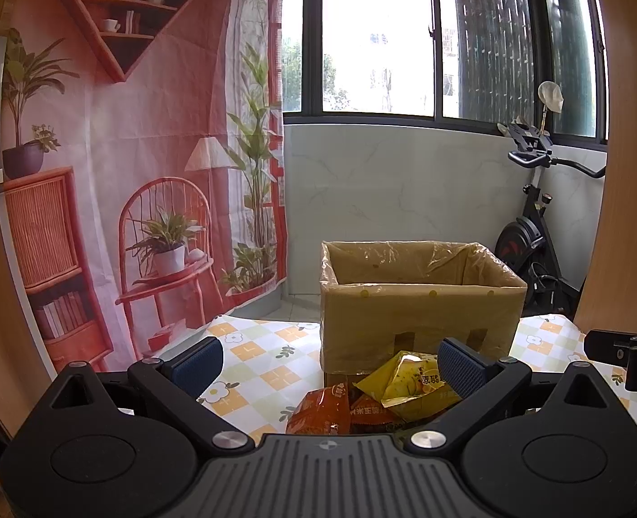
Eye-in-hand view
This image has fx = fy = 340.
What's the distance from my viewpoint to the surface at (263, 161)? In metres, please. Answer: 1.440
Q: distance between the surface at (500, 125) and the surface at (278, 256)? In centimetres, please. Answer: 147.0
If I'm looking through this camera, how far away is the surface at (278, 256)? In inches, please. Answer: 64.3
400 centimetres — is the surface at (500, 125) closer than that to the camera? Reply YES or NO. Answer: YES
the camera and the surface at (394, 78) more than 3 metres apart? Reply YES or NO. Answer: NO
